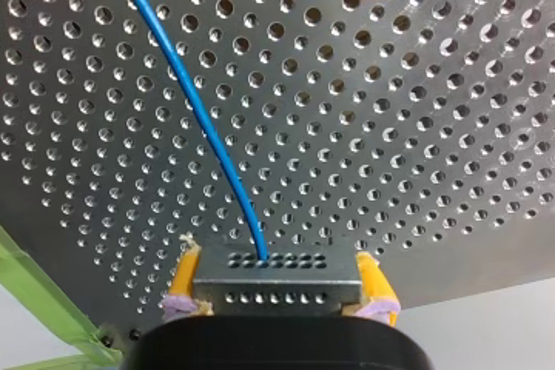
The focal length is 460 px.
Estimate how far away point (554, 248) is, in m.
0.323
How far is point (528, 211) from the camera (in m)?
0.307
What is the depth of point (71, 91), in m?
0.268
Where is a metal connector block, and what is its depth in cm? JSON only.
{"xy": [302, 282], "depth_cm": 11.0}
